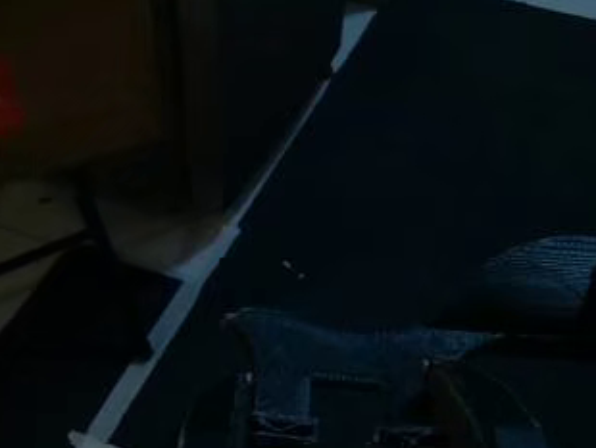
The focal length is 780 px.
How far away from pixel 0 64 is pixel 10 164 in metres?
0.088

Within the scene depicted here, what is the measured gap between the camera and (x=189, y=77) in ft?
3.142

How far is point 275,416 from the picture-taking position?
110 mm

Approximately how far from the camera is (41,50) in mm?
569

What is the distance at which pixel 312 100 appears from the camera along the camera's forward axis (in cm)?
136.0

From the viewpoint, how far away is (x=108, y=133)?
651 mm

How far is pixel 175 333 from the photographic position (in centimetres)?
99.4

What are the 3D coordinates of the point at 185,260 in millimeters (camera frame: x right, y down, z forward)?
(-156, 51, 1086)

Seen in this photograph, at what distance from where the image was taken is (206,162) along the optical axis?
1053 millimetres

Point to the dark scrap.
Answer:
(329, 345)

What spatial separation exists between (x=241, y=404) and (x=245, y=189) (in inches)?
42.84

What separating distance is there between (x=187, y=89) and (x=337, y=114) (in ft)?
1.358

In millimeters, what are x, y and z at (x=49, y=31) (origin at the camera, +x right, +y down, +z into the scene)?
(-177, -136, 563)

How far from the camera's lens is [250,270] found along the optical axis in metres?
1.077

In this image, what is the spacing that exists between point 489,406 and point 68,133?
1.909 feet
